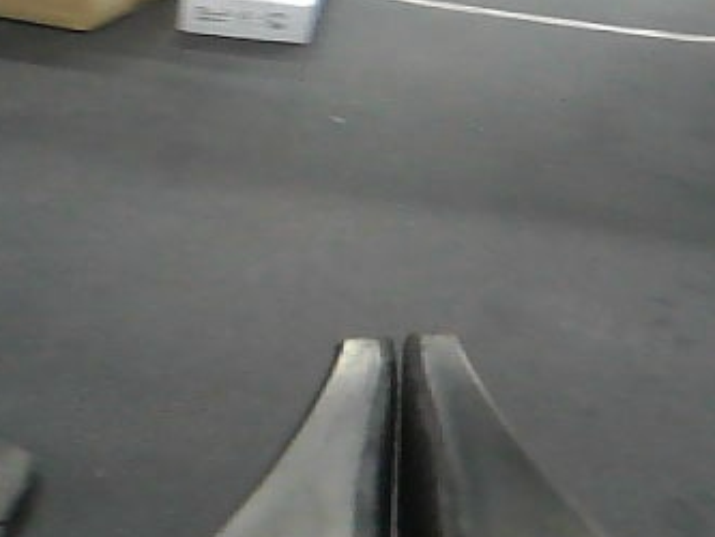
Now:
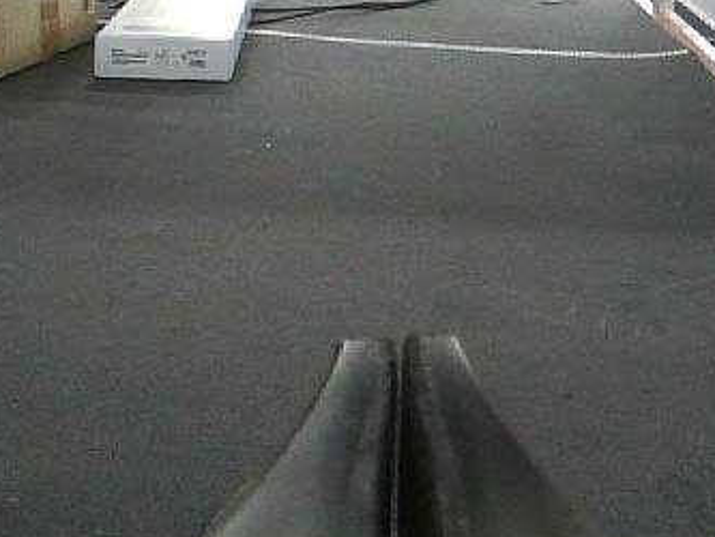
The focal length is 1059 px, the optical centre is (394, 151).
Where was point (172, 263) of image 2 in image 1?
[244, 243]
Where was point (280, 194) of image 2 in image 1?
[345, 176]
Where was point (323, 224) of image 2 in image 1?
[383, 212]
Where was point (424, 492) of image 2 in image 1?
on the gripper
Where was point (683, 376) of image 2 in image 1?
[700, 401]
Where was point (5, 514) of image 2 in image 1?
[94, 485]
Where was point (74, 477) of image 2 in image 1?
[152, 455]
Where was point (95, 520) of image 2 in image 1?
[169, 498]
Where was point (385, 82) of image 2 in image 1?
[453, 54]
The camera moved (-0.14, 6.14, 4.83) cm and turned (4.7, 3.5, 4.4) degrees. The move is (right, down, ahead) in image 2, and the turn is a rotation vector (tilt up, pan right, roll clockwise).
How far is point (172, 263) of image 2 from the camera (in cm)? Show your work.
Same point in image 1: (244, 243)
Lens distortion: small
Without the rotation = (244, 243) rotated by (-4.7, -3.5, -4.4) degrees = (186, 347)
Shift in y = 347 - 263 = 84 px
Pixels from centre = 347 - 151 = 196 px
Depth = (focal length * move down - pixels from centre * move ahead) / shift = (1059 * 6.14 - 196 * 4.83) / 84 = (6502.26 - 946.68) / 84 = 5555.58 / 84 = 66.1 cm
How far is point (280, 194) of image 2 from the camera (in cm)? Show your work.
Same point in image 1: (345, 176)
Lens distortion: small
Without the rotation = (345, 176) rotated by (-4.7, -3.5, -4.4) degrees = (285, 270)
Shift in y = 270 - 194 = 76 px
Pixels from centre = 270 - 151 = 119 px
Depth = (focal length * move down - pixels from centre * move ahead) / shift = (1059 * 6.14 - 119 * 4.83) / 76 = (6502.26 - 574.77) / 76 = 5927.49 / 76 = 78.0 cm
